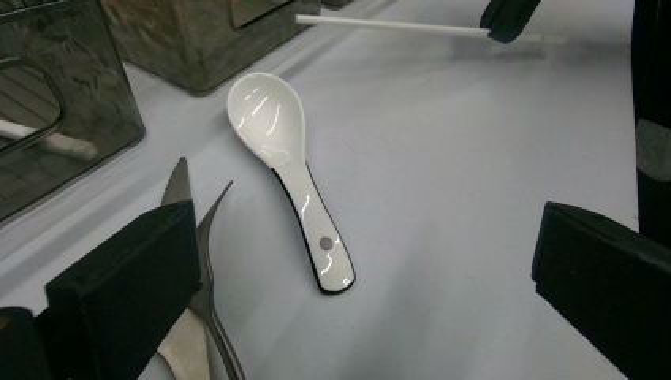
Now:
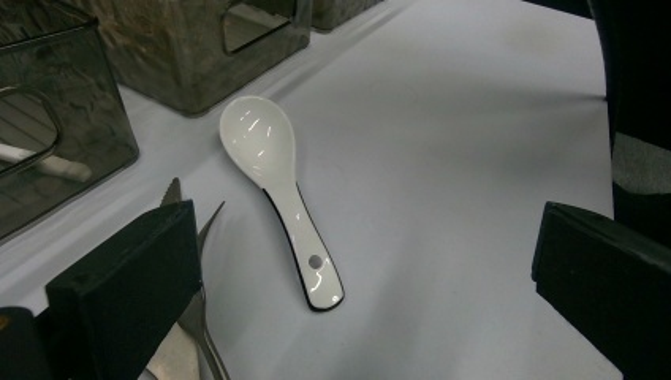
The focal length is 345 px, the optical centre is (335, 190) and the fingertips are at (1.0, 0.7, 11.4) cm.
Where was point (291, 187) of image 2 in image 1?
[301, 167]
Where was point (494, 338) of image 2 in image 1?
[508, 327]
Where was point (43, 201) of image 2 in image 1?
[49, 180]
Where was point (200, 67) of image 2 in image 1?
[206, 43]
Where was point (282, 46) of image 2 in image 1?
[291, 23]
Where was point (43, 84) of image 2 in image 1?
[44, 57]
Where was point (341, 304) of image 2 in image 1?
[352, 287]
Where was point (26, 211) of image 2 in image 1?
[31, 189]
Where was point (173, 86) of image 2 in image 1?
[179, 63]
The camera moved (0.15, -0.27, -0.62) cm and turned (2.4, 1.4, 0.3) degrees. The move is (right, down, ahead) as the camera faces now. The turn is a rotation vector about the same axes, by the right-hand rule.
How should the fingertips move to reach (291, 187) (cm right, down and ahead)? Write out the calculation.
Same point in image 1: (301, 167)
Lens distortion: small
Without the rotation = (301, 167) rotated by (-2.4, -1.4, -0.3) degrees = (292, 182)
Parallax in y = 182 − 187 = -5 px, too small to triangulate
Estimated depth ≈ 19.3 cm
Right of the camera = (x − centre x) × depth / focal length = (291 − 335) × 19.3 / 345 = -2.5 cm
Down from the camera = (y − centre y) × depth / focal length = (187 − 190) × 19.3 / 345 = -0.2 cm
Offset = (right, down, depth) − fingertips = (-2.5, -0.2, 19.3) − (1.0, 0.7, 11.4) = (-3.5, -0.9, 7.9) cm
Between the fingers? no
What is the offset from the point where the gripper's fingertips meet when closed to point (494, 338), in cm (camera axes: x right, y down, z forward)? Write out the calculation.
Same point in image 1: (508, 327)
Lens distortion: small
Without the rotation = (508, 327) rotated by (-2.4, -1.4, -0.3) degrees = (501, 341)
Parallax in x = 501 − 494 = 7 px, too small to triangulate
Estimated depth ≈ 15.6 cm
Right of the camera ≈ 7.3 cm
Down from the camera ≈ 6.8 cm
Offset = (right, down, depth) − fingertips = (7.3, 6.8, 15.6) − (1.0, 0.7, 11.4) = (6.3, 6.1, 4.2) cm
Between the fingers? no
